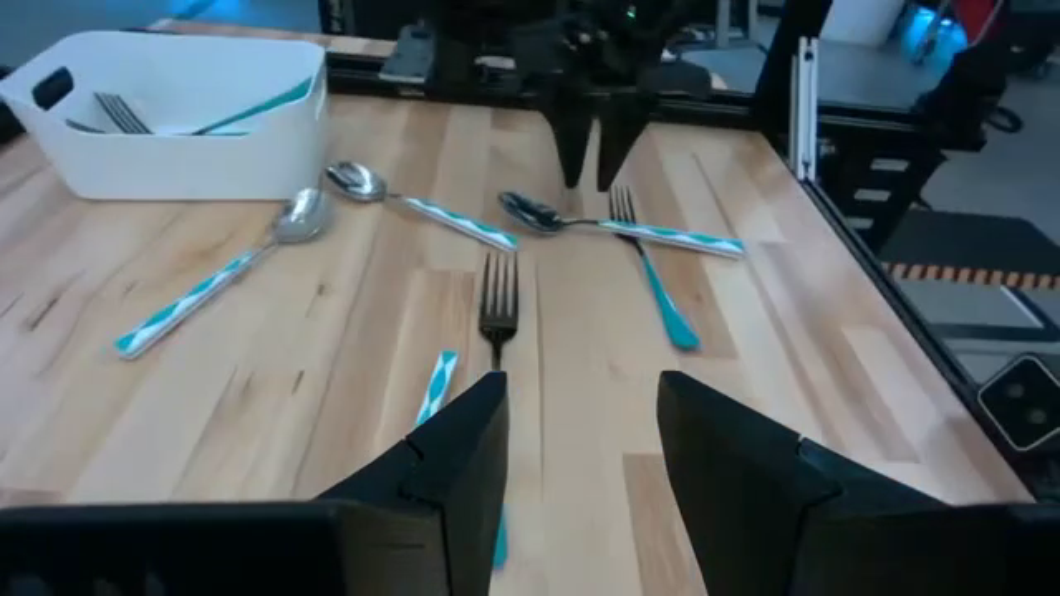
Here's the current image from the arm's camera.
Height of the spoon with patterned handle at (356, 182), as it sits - 1.5 cm.
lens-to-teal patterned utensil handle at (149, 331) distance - 30.6 cm.
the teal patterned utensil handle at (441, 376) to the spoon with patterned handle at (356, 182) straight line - 21.2 cm.
